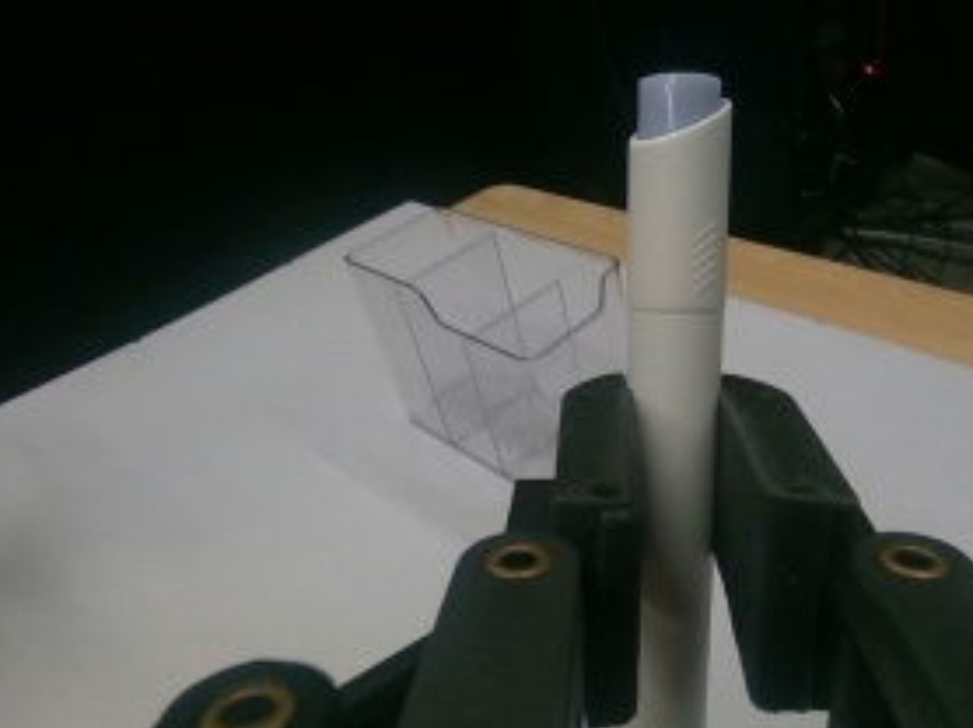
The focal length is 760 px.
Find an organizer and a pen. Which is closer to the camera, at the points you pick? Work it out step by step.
Organizer: at (488, 348), depth: about 31.4 cm
Pen: at (673, 376), depth: about 9.3 cm
Comparison: 9.3 < 31.4
Answer: pen
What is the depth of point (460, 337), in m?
0.325
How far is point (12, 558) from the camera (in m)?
0.376
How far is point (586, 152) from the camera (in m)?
1.583
